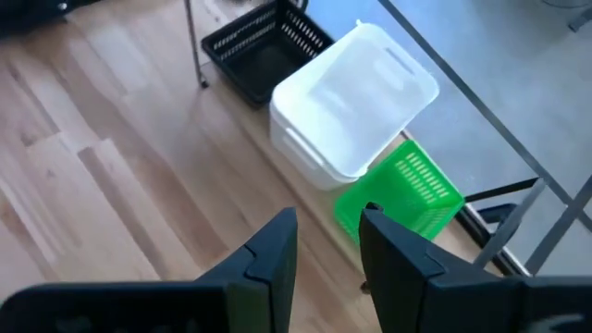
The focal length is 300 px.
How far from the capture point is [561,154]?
179.2 cm

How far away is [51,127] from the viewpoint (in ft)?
1.334

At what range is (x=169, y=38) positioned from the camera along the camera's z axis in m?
0.495

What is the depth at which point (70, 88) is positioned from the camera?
0.430 meters

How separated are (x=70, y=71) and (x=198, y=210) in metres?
0.282

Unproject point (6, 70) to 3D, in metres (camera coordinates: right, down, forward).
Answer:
(-0.414, -0.136, 0.417)

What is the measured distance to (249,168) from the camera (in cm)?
45.4

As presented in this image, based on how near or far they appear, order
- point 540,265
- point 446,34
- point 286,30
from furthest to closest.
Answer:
point 446,34 → point 540,265 → point 286,30

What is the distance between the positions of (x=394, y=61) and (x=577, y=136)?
7.069 ft

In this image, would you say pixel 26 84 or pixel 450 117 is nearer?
pixel 26 84

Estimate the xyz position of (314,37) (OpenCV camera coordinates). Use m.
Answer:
(0.022, -0.214, 0.493)

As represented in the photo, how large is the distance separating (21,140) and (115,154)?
115 millimetres

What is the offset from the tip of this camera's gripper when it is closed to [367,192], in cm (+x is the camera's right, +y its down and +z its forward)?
(8.8, 1.9, 34.1)

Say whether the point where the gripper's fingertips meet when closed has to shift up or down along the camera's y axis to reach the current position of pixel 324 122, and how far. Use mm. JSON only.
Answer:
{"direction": "up", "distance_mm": 88}

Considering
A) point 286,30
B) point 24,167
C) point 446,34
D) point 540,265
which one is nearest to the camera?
point 24,167

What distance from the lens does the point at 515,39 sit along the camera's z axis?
6.724ft

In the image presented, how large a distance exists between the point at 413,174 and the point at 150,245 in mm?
380

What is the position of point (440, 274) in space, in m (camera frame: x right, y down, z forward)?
(0.028, 0.022, 0.061)

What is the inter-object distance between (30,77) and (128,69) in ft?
0.409

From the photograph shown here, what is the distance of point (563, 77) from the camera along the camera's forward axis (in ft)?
6.662

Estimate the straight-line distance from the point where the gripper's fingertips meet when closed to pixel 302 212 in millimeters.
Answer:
345

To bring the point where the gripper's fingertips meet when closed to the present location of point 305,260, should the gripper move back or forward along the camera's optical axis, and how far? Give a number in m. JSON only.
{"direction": "forward", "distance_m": 0.319}

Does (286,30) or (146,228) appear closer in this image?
(146,228)

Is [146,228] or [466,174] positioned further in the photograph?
[466,174]

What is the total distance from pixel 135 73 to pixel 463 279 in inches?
20.56

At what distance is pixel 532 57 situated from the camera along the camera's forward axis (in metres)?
2.029

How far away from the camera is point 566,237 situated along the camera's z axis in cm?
159.3
